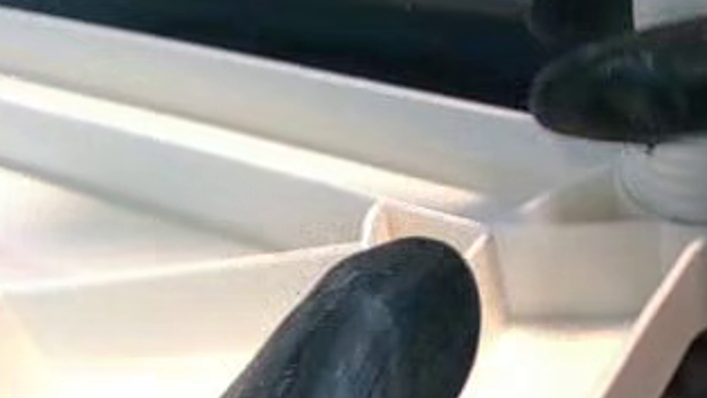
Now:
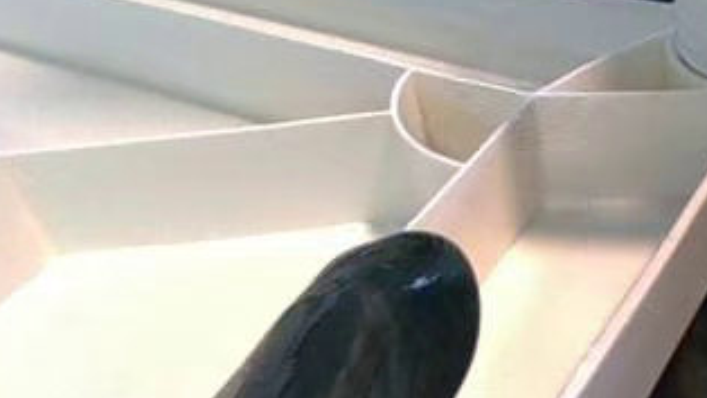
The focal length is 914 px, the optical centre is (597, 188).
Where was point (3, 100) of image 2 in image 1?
[3, 221]
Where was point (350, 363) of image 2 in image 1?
on the gripper
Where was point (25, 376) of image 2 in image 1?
out of view
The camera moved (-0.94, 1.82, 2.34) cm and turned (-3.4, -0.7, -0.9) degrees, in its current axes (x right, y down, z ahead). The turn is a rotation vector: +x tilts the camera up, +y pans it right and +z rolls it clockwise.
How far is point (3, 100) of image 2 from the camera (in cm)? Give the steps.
In image 1: (3, 221)
Lens distortion: too large to triangulate
Depth by eye: about 29.5 cm
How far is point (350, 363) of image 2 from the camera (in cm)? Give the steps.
In image 1: it moves with the camera, so can't triangulate
Depth by eye: about 7.3 cm
